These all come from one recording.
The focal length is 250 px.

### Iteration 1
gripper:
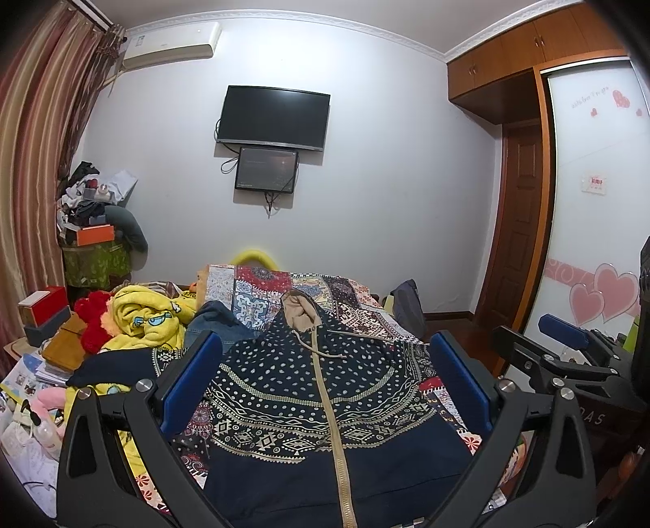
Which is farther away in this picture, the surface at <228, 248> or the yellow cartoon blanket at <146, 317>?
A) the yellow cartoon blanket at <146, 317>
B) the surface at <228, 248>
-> B
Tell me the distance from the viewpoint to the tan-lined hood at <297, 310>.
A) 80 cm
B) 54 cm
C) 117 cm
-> A
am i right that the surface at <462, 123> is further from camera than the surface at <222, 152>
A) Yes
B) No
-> A
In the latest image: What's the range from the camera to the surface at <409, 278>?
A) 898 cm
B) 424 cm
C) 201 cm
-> C

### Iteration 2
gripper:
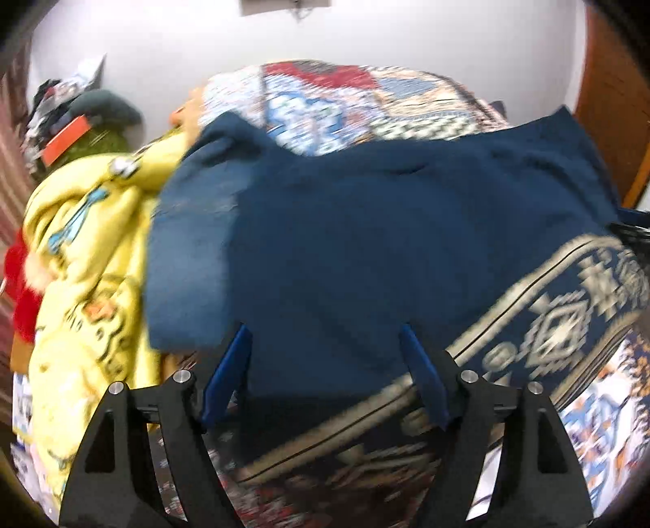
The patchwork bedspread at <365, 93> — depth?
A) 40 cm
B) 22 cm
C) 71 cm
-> A
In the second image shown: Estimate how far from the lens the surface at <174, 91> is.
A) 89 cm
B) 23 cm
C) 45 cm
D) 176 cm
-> A
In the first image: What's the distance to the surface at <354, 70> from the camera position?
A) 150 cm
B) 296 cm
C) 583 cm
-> A

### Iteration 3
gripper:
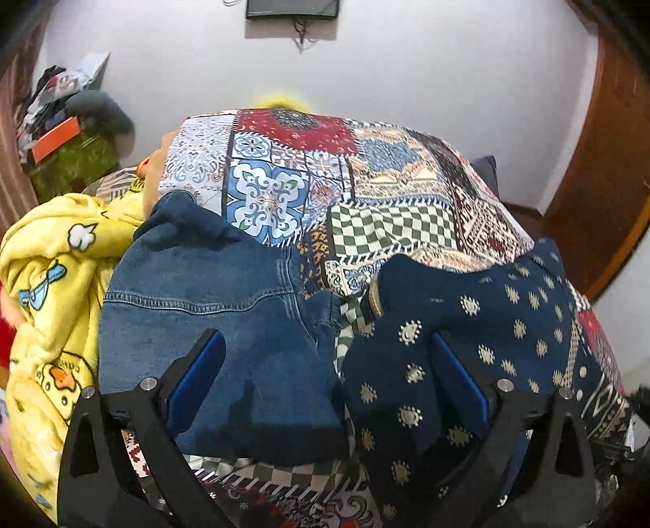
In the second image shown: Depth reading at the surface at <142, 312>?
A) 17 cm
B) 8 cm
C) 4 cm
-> A

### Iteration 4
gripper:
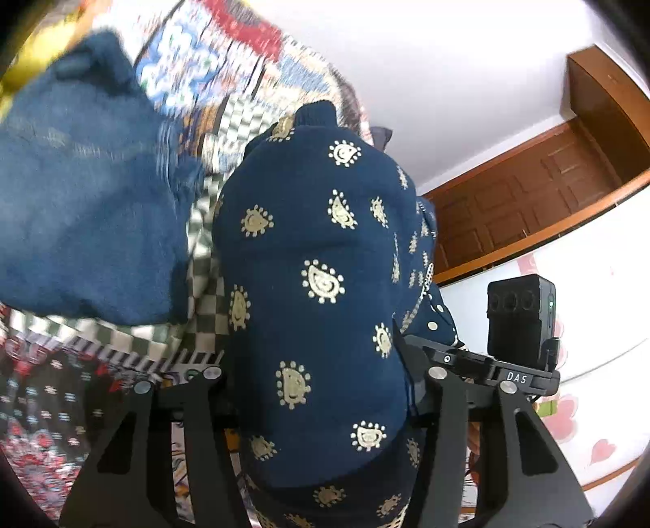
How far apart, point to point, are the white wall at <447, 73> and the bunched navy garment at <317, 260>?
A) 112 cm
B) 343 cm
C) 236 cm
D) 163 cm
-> D
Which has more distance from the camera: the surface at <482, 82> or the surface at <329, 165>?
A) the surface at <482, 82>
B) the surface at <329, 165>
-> A
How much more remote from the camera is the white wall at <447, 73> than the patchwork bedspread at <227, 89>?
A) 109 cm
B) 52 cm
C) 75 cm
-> C
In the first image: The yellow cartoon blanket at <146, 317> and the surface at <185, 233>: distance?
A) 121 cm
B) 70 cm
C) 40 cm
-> A
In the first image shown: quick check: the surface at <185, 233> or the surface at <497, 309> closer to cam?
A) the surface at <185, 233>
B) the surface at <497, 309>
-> A
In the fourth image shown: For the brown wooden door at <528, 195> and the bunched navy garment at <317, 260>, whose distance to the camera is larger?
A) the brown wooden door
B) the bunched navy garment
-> A
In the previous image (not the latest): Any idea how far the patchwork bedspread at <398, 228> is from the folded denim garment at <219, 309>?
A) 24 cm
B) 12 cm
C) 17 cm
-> A
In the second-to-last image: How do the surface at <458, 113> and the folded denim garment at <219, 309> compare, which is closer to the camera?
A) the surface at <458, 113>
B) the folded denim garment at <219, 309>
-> B
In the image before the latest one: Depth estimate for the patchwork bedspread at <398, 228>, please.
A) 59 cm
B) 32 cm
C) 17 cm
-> B
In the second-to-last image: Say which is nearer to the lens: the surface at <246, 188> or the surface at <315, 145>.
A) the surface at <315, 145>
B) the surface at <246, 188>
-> B
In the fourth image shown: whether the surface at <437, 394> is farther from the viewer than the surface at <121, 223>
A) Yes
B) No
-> B
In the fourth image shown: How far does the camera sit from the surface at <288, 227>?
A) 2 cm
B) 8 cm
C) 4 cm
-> B
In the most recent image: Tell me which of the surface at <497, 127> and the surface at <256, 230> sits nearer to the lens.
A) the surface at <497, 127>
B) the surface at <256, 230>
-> B
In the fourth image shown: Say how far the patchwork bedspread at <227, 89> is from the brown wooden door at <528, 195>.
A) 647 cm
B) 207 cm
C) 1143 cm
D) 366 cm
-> B
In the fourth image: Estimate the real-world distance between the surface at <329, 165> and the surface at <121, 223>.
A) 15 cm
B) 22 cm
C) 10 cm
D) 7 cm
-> A
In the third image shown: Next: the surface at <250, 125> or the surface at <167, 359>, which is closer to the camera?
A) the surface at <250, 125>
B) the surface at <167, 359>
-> B
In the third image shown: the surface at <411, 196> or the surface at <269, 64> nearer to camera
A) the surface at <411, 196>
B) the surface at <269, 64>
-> A
